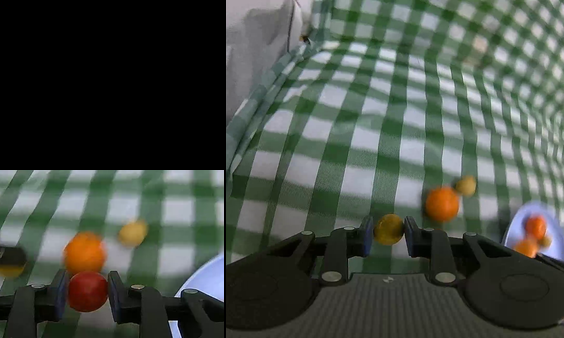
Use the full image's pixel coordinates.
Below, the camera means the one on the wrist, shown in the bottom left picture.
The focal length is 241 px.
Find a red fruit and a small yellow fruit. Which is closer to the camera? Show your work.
Red fruit: pixel (87, 291), depth ≈ 12.6 cm
Small yellow fruit: pixel (132, 232), depth ≈ 22.2 cm
Compare the depths: 12.6 < 22.2
Answer: red fruit
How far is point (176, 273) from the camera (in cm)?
20.2
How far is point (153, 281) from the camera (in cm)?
20.3
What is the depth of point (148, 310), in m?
0.08
